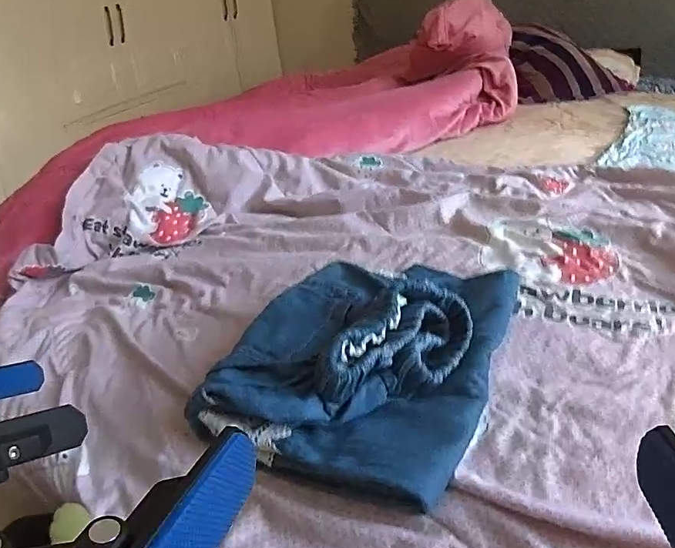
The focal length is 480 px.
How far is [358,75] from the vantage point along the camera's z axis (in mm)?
1686

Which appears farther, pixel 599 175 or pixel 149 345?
pixel 599 175

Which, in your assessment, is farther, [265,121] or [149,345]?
[265,121]

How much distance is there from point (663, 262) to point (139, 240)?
2.236 ft

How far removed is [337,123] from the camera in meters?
0.919

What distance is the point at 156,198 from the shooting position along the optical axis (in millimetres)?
717

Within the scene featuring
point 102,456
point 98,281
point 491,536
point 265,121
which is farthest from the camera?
point 265,121

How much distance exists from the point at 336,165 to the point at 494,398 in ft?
1.847

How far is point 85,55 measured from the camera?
1976 millimetres

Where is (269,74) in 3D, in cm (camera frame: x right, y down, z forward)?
(-50.5, -132.9, 298.2)

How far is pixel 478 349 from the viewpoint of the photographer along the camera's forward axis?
309mm

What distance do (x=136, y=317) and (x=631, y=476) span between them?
1.701ft

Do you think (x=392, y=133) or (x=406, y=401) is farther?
(x=392, y=133)

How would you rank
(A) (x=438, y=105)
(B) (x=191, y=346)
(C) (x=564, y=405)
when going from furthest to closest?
1. (A) (x=438, y=105)
2. (B) (x=191, y=346)
3. (C) (x=564, y=405)

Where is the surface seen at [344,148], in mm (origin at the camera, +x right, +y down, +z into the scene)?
(7, -240, 894)

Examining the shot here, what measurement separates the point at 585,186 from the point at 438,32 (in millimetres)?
790

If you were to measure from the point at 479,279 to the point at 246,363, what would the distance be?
20.1cm

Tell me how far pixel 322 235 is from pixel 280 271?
0.087m

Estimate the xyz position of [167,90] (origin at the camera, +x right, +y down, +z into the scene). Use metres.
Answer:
(-0.991, -1.017, 2.416)

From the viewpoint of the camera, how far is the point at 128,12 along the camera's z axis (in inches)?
81.96

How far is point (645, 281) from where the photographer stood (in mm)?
378

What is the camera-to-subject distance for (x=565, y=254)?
0.445m

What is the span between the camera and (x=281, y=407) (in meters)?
0.276
